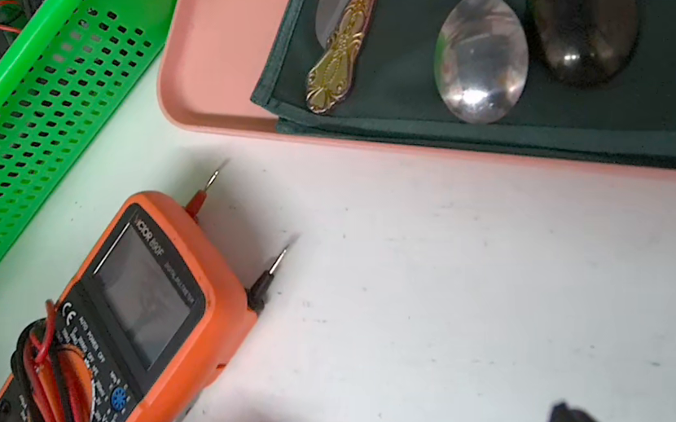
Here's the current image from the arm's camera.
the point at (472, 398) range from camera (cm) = 22.7
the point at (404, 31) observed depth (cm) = 25.5
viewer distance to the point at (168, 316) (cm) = 23.8
